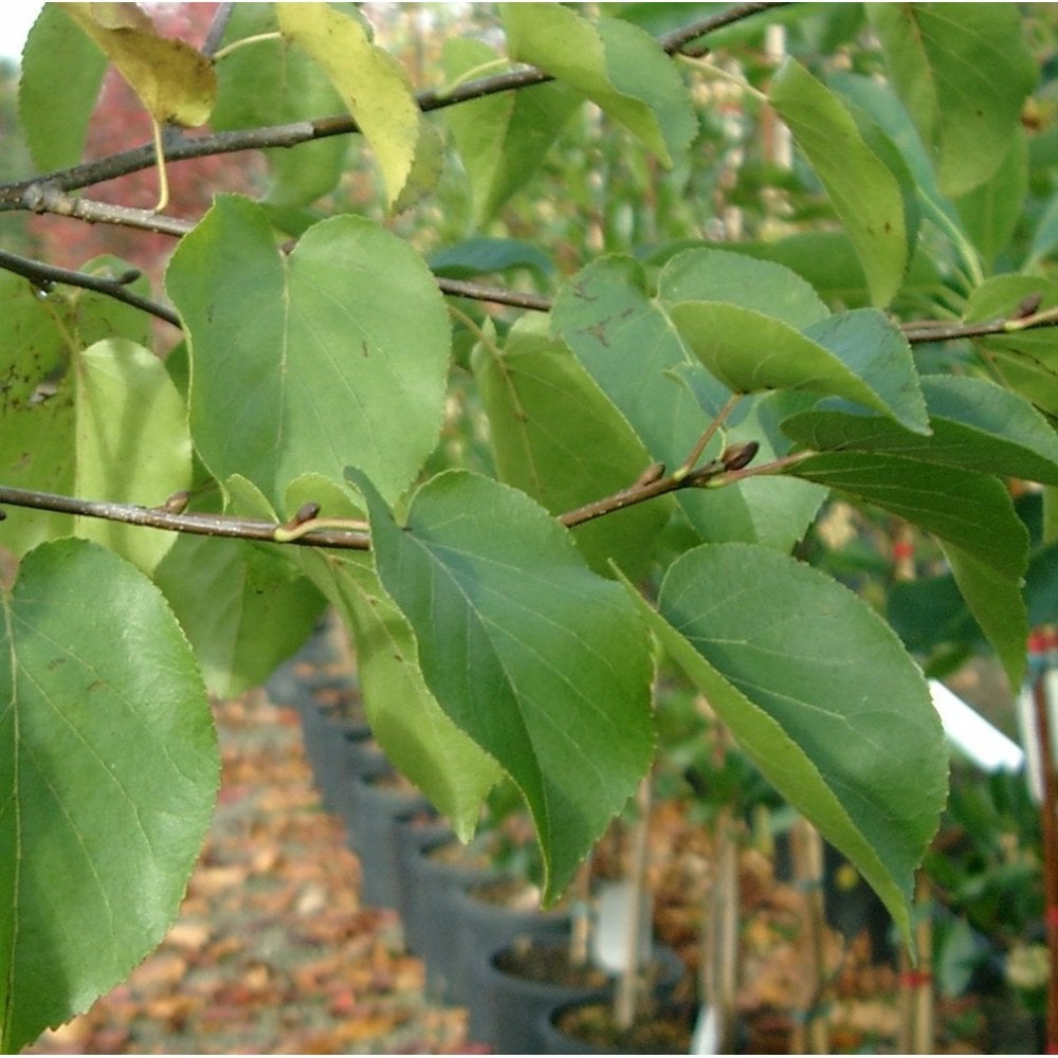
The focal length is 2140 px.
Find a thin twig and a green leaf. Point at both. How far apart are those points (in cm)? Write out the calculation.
Thin twig: at (101, 211), depth ≈ 50.4 cm
Green leaf: at (525, 653), depth ≈ 47.9 cm
Difference across the image ≈ 14.3 cm
Depth difference = 50.4 - 47.9 = 2.5 cm
Distance = √(difference across the image² + depth difference²) = √(14.3² + 2.5²) = 14.5 cm
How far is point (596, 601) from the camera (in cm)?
48.2
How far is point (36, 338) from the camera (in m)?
0.526
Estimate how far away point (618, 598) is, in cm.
48.3
